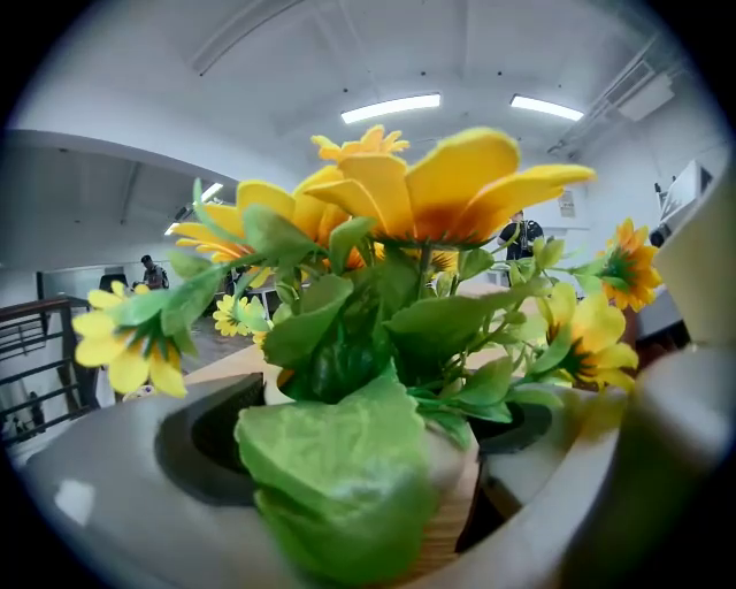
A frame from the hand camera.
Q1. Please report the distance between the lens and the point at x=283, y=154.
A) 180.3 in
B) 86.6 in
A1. B

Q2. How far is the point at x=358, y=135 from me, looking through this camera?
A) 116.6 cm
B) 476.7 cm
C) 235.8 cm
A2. C

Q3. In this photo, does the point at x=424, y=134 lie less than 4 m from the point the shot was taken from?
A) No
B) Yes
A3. B

